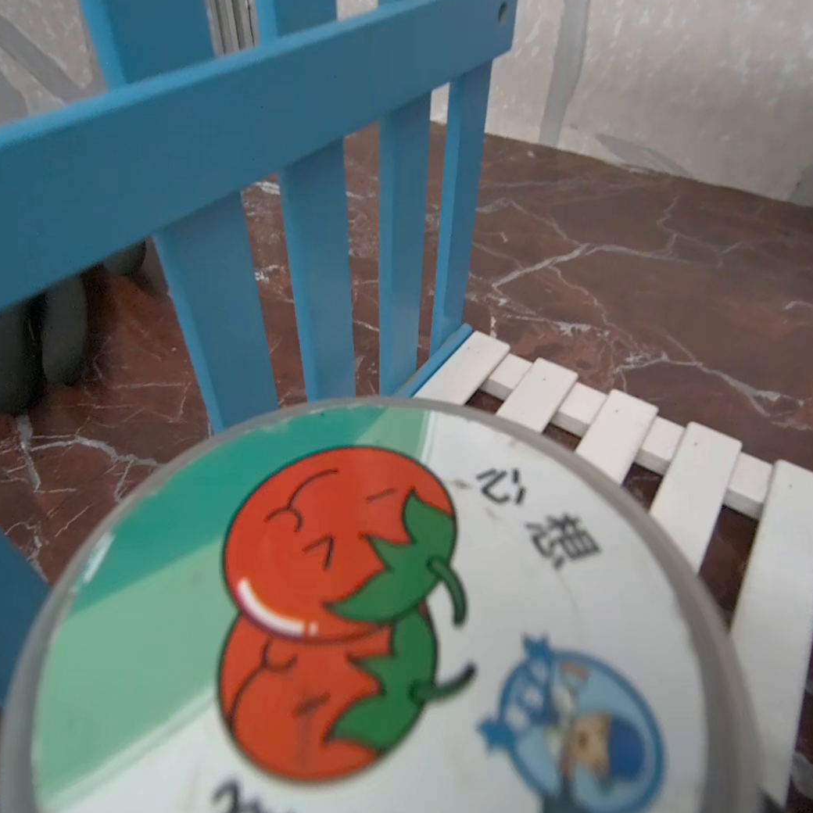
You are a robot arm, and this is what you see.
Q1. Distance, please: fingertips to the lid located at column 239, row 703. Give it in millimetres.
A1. 47 millimetres

